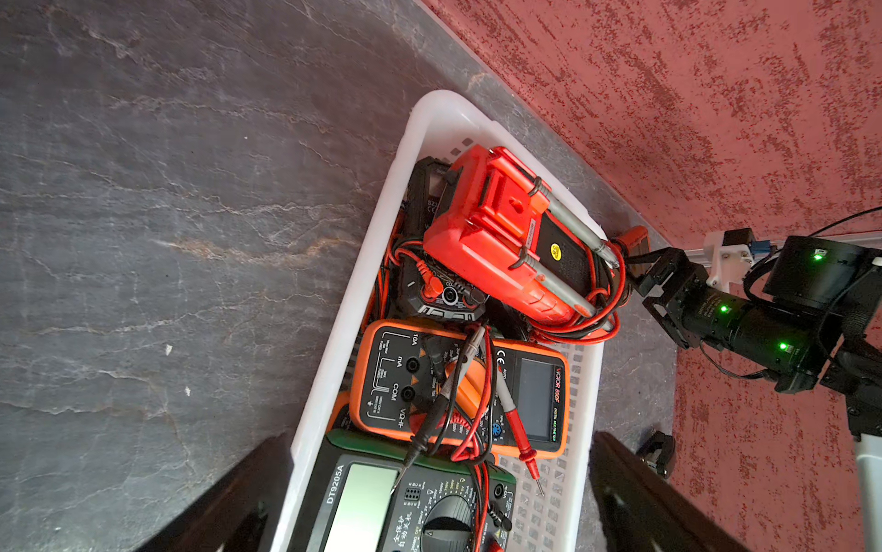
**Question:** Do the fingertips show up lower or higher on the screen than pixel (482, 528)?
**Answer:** higher

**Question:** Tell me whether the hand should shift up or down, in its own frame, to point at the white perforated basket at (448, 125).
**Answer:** up

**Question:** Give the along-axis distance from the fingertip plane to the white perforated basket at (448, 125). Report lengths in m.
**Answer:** 0.188 meters

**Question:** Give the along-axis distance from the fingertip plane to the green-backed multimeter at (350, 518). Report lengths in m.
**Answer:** 0.043 meters

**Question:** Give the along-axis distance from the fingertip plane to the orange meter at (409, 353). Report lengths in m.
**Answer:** 0.114 meters

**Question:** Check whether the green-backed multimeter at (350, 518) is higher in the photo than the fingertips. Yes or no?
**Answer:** no

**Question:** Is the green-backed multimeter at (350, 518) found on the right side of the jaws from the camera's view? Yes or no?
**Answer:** no

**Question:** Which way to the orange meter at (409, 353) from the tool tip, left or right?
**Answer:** left

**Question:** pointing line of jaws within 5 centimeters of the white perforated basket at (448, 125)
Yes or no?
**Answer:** no

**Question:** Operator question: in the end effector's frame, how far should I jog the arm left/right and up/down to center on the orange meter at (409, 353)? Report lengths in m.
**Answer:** left: 0.021 meters; down: 0.062 meters

